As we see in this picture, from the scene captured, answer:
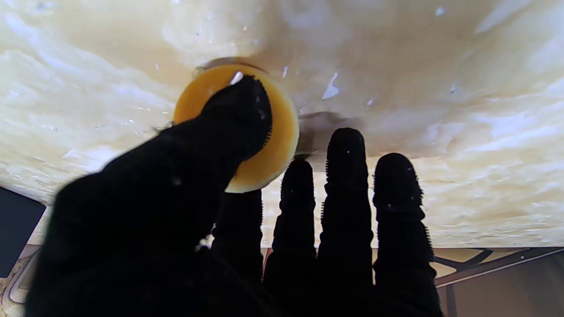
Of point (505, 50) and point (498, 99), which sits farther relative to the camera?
point (498, 99)

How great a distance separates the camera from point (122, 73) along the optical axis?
105mm

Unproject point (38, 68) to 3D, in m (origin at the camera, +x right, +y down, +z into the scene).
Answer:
(-0.105, -0.039, 0.104)

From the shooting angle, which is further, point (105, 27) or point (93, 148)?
point (93, 148)

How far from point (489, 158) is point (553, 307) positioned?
27.6 centimetres

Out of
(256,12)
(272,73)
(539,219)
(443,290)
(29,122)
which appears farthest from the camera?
(443,290)

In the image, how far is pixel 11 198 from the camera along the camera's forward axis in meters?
0.24

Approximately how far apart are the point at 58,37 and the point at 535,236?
436mm

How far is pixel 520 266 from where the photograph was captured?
0.984 ft

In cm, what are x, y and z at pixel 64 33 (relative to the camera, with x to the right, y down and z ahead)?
(-8.0, -4.6, 9.0)

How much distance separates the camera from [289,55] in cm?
9.3

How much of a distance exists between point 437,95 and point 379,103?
0.078ft

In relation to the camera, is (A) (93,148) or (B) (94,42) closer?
(B) (94,42)

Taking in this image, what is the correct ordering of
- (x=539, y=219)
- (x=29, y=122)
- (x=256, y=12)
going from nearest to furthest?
(x=256, y=12), (x=29, y=122), (x=539, y=219)

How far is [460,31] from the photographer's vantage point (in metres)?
0.08

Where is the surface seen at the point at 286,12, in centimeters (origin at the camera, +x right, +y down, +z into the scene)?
(0.1, -4.7, 8.0)

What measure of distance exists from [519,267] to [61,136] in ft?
1.58

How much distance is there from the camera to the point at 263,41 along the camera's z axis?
89mm

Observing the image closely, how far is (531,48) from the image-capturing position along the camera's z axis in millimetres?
85

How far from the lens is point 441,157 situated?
14.8 cm

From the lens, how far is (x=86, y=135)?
14.8 cm

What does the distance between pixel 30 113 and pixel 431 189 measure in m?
0.26
